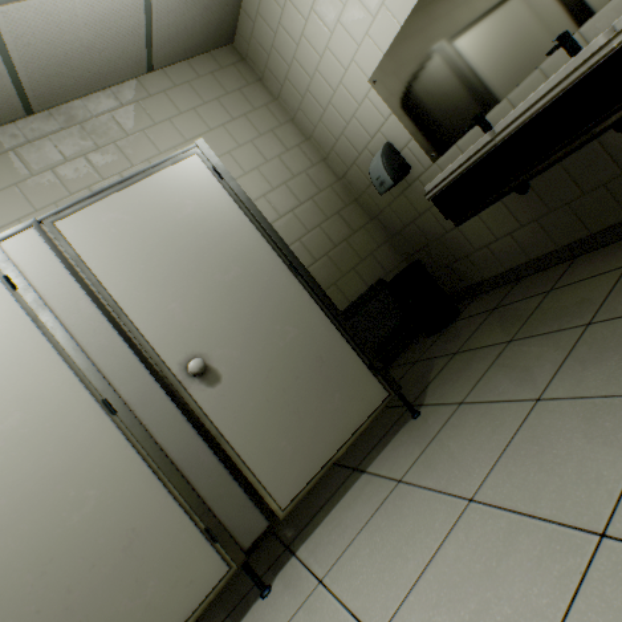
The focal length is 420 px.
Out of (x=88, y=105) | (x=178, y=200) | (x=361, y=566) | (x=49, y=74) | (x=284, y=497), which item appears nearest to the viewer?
(x=361, y=566)

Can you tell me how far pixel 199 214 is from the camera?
227cm

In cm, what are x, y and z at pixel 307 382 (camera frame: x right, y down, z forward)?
(-1, 36, 225)

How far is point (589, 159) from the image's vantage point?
2233 mm

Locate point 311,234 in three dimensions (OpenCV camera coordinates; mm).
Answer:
(10, -708, 3787)

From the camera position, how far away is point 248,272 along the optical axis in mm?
2281

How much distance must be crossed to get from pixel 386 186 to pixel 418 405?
5.63 feet

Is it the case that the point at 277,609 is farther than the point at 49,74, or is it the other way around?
the point at 49,74

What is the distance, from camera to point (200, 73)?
3795mm

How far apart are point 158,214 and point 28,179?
65.7 inches

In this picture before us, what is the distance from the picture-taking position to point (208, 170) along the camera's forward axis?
2334mm

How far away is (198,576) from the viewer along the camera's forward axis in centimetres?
191

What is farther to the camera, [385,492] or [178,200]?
[178,200]

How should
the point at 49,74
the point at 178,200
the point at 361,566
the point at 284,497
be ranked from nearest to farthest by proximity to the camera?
1. the point at 361,566
2. the point at 284,497
3. the point at 178,200
4. the point at 49,74

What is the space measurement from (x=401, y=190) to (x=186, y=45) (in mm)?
2266

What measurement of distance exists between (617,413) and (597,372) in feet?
0.91

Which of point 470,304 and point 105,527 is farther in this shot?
point 470,304

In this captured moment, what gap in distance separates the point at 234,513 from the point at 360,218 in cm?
278

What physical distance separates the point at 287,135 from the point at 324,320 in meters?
2.36

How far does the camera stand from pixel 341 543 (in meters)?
1.90

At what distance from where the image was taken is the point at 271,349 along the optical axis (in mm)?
2231

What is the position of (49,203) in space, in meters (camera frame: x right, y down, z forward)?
(-1.89, -0.80, 3.18)

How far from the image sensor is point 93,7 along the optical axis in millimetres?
2739
